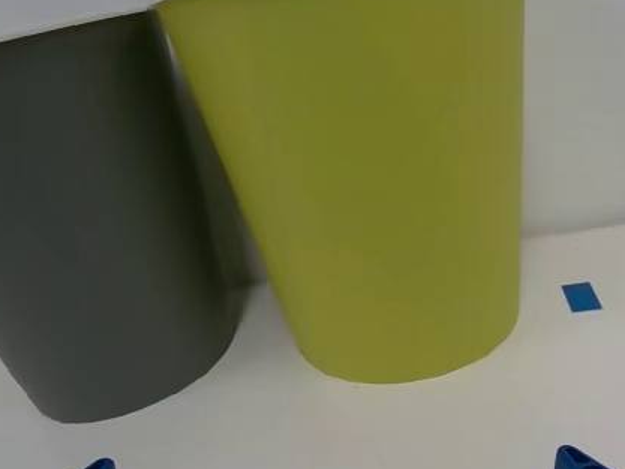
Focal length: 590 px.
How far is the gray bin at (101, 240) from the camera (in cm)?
34.5
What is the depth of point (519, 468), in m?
0.276
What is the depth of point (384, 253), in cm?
30.8
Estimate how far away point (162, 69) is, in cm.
35.0
